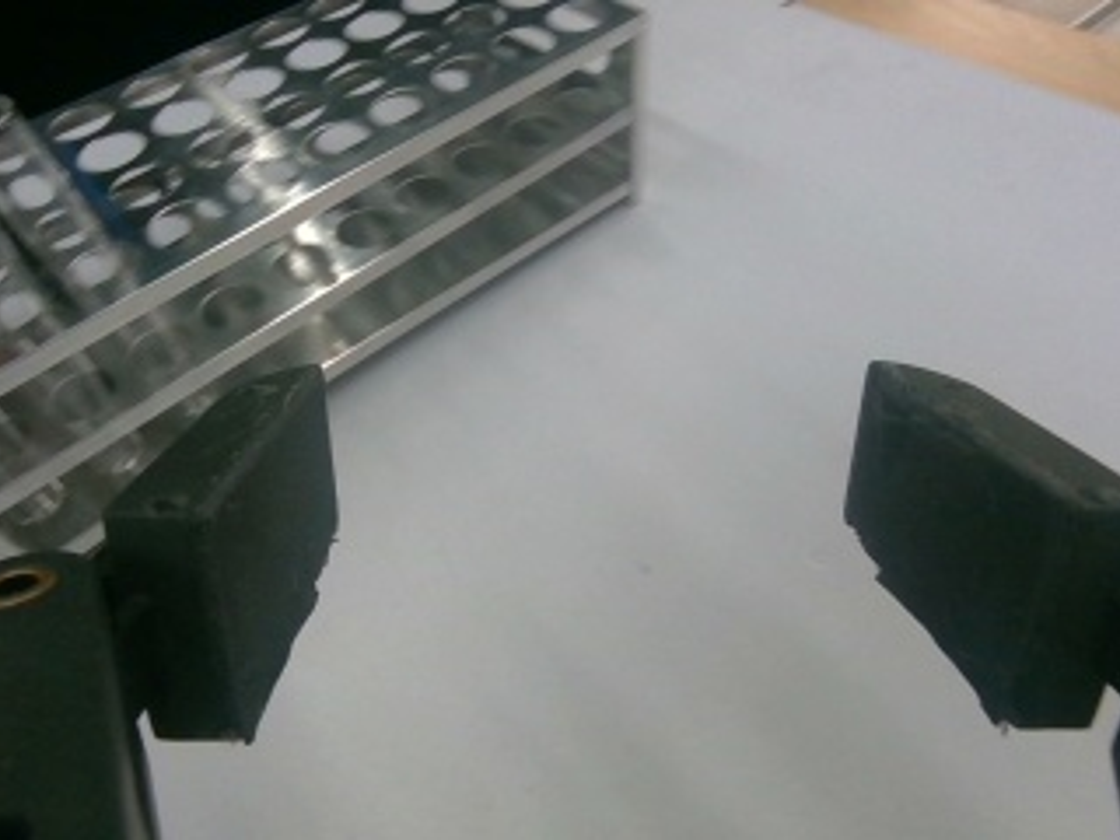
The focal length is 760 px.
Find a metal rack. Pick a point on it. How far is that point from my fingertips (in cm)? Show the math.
Where the fingertips would meet: pixel (598, 464), depth ≈ 11.2 cm
Metal rack: pixel (330, 166), depth ≈ 20.4 cm
Forward = object depth − fingertip depth = 20.4 − 11.2 = 9.2 cm
Right of the fingertips ≈ -6.5 cm
Down from the fingertips ≈ -7.5 cm
Distance = √(forward² + right² + down²) = √(9.2² + (-6.5)² + (-7.5)²) = 13.5 cm
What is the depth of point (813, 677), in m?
0.184
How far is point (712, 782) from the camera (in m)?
0.172
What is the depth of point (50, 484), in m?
0.205
